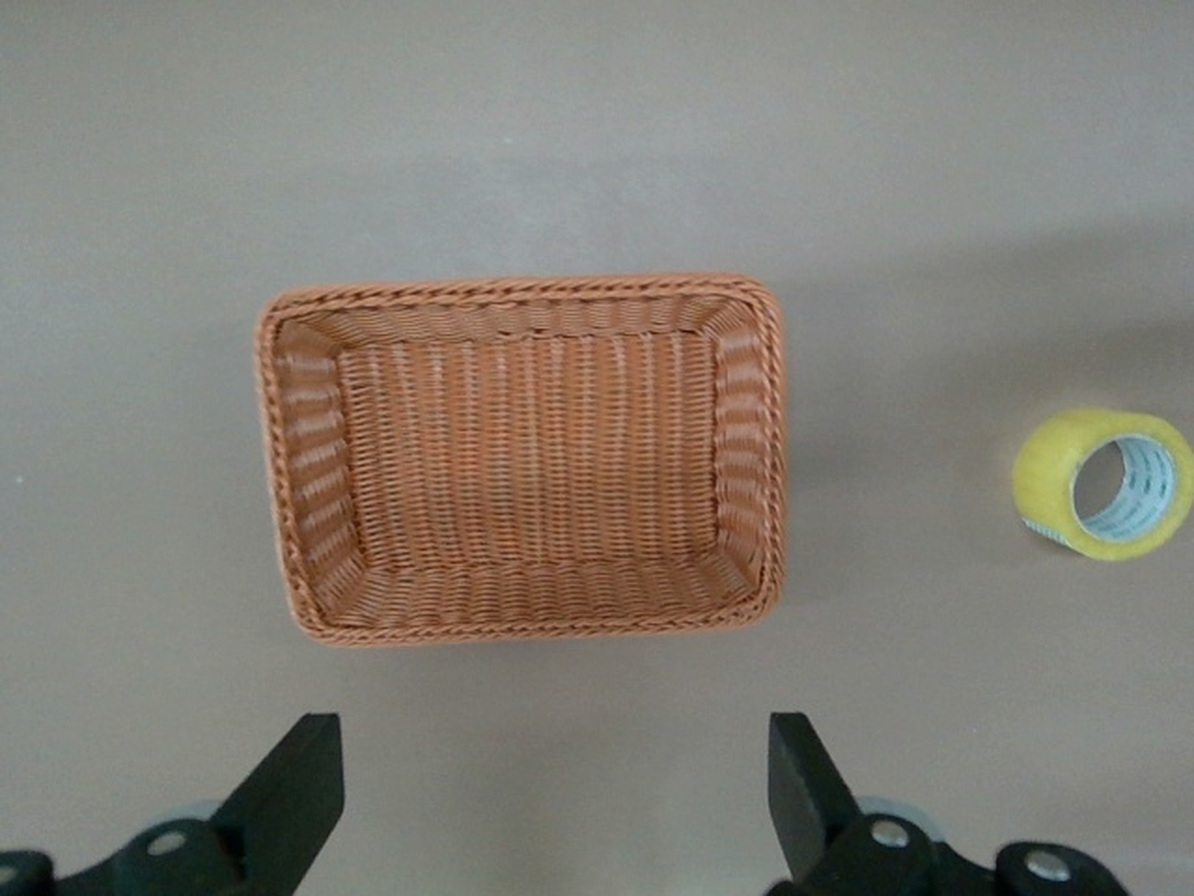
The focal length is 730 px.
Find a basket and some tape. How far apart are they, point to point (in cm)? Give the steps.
Basket: pixel (508, 458), depth ≈ 53.9 cm
Tape: pixel (1142, 518), depth ≈ 54.2 cm
Difference across the image ≈ 48.0 cm
Depth difference = 54.2 - 53.9 = 0.3 cm
Distance = √(difference across the image² + depth difference²) = √(48.0² + 0.3²) = 48.0 cm
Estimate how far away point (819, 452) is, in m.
0.548
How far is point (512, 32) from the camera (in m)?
0.490
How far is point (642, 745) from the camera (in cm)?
57.8
